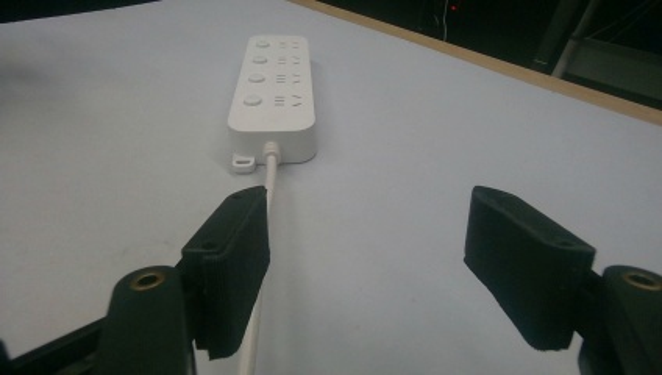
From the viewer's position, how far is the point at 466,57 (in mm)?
487

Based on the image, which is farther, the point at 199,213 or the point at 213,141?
the point at 213,141

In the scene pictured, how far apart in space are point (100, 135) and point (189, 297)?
0.29m

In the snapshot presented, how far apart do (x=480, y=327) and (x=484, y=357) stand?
1.6 cm

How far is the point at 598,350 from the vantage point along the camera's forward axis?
0.06 meters

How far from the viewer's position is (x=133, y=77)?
375 mm

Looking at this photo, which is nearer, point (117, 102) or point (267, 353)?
point (267, 353)

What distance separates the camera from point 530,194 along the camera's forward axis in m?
0.27

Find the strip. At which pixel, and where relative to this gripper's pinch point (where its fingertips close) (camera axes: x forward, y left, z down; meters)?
(272,89), offset (0.187, 0.060, -0.092)

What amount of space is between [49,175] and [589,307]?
32.0 centimetres

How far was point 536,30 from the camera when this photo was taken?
5.211 feet

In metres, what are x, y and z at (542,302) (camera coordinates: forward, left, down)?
(0.072, -0.045, 0.025)

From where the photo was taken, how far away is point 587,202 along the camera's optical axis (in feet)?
0.86

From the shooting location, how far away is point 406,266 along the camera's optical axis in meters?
0.21

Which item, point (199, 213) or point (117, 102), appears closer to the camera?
point (199, 213)

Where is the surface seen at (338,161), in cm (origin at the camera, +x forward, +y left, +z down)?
(28.2, -0.6, -2.1)

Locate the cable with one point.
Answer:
(250,344)

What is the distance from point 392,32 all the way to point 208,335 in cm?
61.8

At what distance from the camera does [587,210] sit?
10.08 inches
